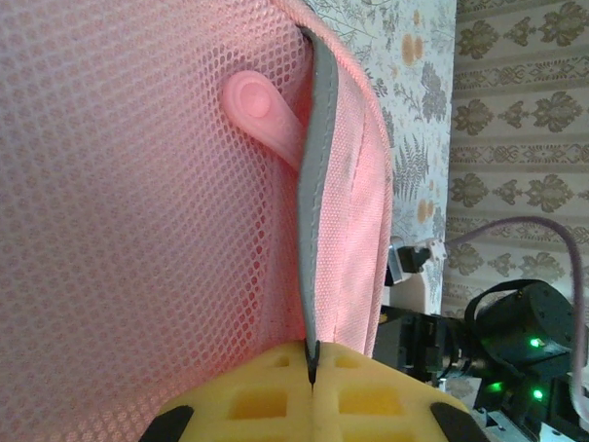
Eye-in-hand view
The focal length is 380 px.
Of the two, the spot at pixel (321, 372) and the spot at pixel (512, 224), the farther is the spot at pixel (512, 224).
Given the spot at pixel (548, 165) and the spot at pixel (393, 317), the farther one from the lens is the spot at pixel (548, 165).
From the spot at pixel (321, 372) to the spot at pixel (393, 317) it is 239 millimetres.
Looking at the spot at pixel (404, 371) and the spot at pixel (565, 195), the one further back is the spot at pixel (565, 195).
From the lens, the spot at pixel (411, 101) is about 524 millimetres away.
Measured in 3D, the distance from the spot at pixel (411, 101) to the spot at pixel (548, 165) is 325 millimetres.
